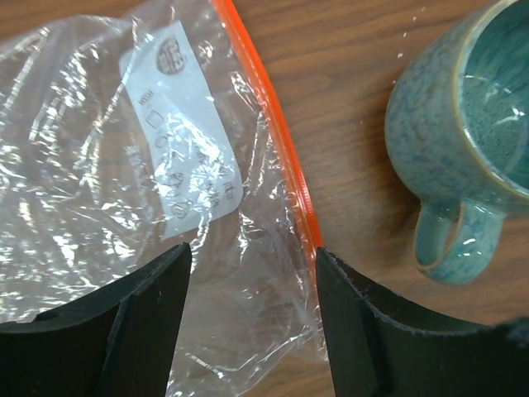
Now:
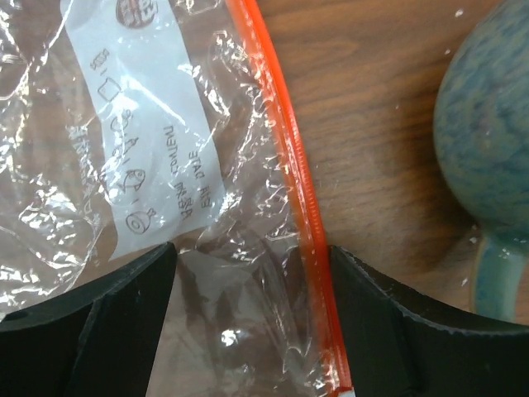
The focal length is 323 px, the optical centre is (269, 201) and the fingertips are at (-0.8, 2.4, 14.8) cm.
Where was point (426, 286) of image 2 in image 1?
[390, 249]
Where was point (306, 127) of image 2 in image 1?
[298, 139]
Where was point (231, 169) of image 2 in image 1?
[246, 169]
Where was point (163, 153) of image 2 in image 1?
[194, 160]
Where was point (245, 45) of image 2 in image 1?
[250, 81]
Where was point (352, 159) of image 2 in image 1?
[332, 160]
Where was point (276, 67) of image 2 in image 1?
[274, 97]
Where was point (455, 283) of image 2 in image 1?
[410, 244]
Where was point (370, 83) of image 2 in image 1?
[341, 106]
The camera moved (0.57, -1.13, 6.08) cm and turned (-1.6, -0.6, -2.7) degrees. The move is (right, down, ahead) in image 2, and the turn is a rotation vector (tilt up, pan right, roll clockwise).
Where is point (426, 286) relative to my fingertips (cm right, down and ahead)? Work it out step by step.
In image 1: (390, 249)
Lens distortion: small
Corrected for the turn = (390, 249) rotated by (1.6, 0.6, 2.7) degrees = (391, 246)
Shift in y = 246 - 286 = -40 px
Pixels from centre = 246 - 201 = 45 px
Depth = (focal length * move down - pixels from centre * move ahead) / shift = (323 * (-1.13) - 45 * 6.08) / (-40) = (-364.99 - 273.6) / (-40) = -638.59 / (-40) = 16.0 cm
Right of the camera: about 7.9 cm
Down from the camera: about 4.3 cm
From the fingertips = (right, down, depth) - fingertips = (7.9, 4.3, 16.0) - (-0.8, 2.4, 14.8) = (8.7, 1.9, 1.2) cm
Between the fingers? no
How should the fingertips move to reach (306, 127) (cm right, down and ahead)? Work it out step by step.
In image 1: (298, 139)
Lens distortion: small
Corrected for the turn = (298, 139) rotated by (1.6, 0.6, 2.7) degrees = (305, 131)
Shift in y = 131 - 127 = 4 px, too small to triangulate
Estimated depth: about 15.2 cm
Right of the camera = (x - centre x) * depth / focal length = (306 - 269) * 15.2 / 323 = 1.7 cm
Down from the camera = (y - centre y) * depth / focal length = (127 - 201) * 15.2 / 323 = -3.5 cm
From the fingertips = (right, down, depth) - fingertips = (1.7, -3.5, 15.2) - (-0.8, 2.4, 14.8) = (2.5, -5.9, 0.4) cm
Between the fingers? no
